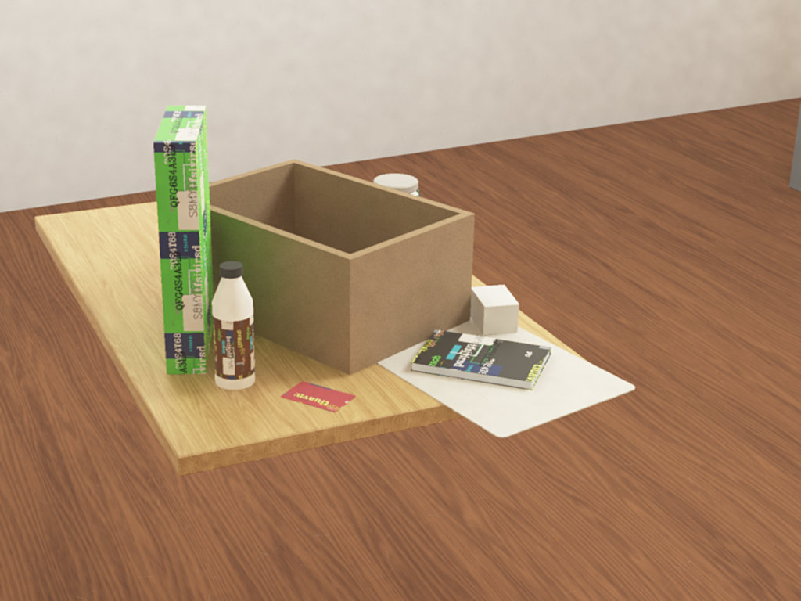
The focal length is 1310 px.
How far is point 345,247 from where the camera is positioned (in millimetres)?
2103

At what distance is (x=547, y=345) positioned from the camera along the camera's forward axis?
1.903 meters

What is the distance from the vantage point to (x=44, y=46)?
4.449 meters

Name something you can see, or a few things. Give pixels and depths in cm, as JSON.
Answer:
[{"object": "bottle", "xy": [233, 329], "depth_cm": 172.5}, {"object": "book", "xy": [482, 359], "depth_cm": 182.5}]

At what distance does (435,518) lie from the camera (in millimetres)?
2824

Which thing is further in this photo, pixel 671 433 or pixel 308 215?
pixel 671 433

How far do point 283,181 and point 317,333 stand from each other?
39.0 cm

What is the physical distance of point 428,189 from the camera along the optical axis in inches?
192.60

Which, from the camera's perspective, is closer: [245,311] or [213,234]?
[245,311]

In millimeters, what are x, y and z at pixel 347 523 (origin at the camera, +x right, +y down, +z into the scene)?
(-112, 476, 2798)

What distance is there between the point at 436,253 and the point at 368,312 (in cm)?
15.0

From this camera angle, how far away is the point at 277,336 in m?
1.887

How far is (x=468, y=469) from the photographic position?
3.018 meters

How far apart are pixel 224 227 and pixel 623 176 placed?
133.78 inches

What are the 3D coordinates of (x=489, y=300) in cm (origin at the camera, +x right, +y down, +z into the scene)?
(13.1, -0.1, 193.4)

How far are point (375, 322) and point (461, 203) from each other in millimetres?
2974

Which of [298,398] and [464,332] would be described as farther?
[464,332]

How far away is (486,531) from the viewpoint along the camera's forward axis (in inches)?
109.46
